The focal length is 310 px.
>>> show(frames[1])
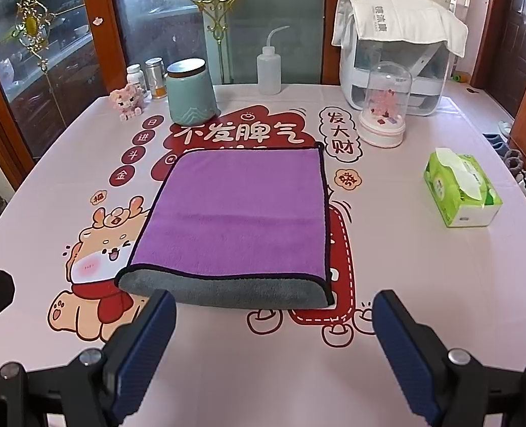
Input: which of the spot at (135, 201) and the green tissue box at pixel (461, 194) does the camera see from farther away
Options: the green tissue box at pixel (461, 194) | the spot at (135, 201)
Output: the spot at (135, 201)
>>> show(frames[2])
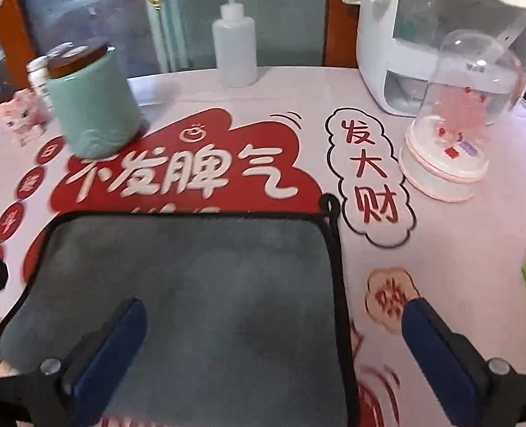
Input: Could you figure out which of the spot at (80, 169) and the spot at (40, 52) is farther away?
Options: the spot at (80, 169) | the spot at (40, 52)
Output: the spot at (40, 52)
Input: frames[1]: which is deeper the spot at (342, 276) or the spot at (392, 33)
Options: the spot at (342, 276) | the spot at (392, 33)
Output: the spot at (392, 33)
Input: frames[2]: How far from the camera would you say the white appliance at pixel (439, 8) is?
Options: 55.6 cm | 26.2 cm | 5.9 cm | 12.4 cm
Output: 26.2 cm
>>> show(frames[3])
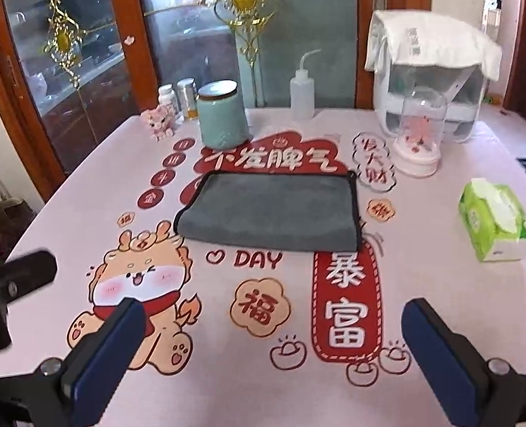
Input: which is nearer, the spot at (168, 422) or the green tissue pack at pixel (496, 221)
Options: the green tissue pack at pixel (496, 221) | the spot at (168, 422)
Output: the spot at (168, 422)
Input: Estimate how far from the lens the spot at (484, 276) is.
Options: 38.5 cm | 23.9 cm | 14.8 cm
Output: 38.5 cm
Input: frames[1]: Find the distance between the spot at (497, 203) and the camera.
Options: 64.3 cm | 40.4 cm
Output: 40.4 cm
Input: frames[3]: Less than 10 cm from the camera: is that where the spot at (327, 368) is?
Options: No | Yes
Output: No
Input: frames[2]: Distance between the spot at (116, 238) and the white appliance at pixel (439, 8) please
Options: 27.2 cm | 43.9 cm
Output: 43.9 cm
